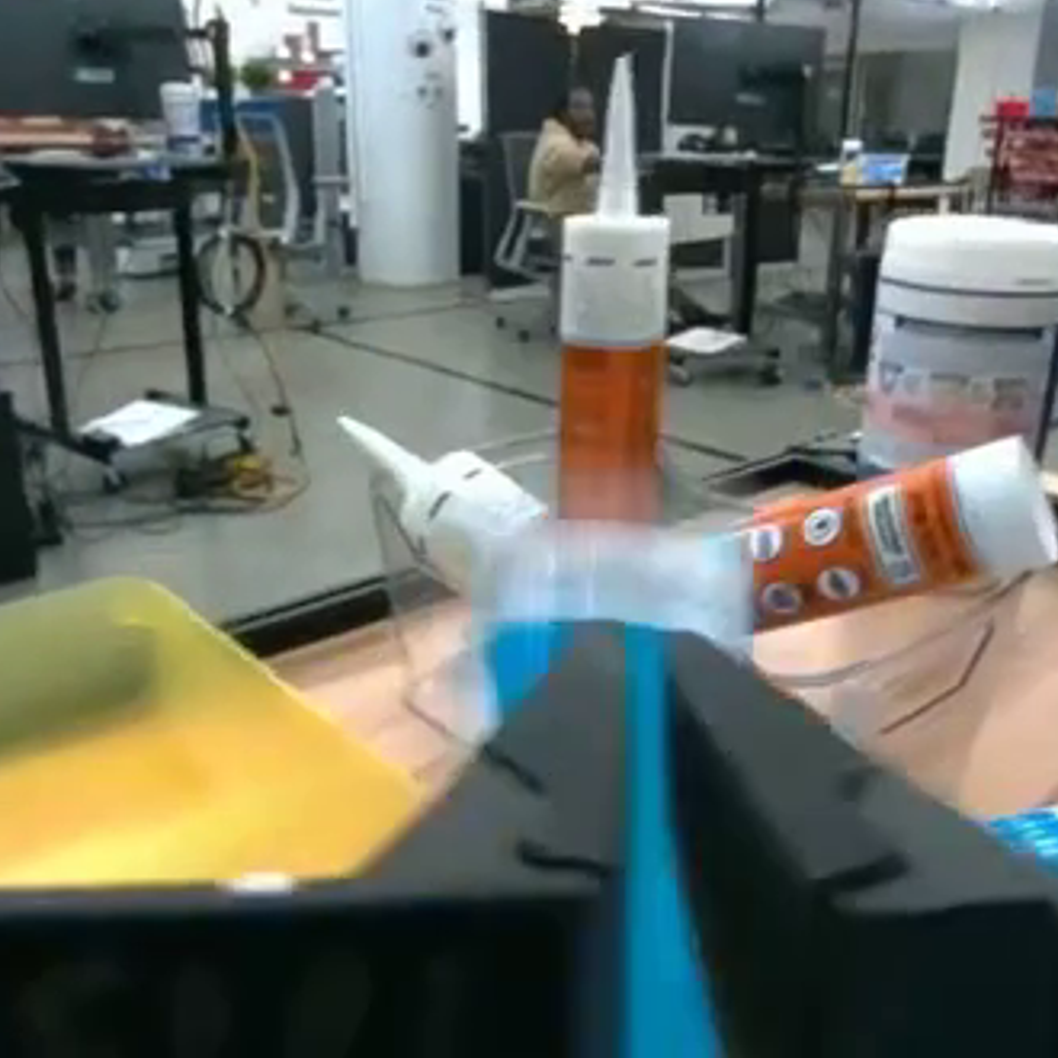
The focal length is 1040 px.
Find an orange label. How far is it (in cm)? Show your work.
Location: (607, 450)
Endpoints: (559, 430), (658, 433)
Span in the image = sqrt((658 - 559)**2 + (433 - 430)**2) = 99 px
Real span ~ 4.7 cm
Depth = focal length * real span / span in the image = 1040 * 4.7 / 99 = 49.4 cm
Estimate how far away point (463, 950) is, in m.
0.04
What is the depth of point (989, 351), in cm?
55.8
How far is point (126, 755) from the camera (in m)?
0.44
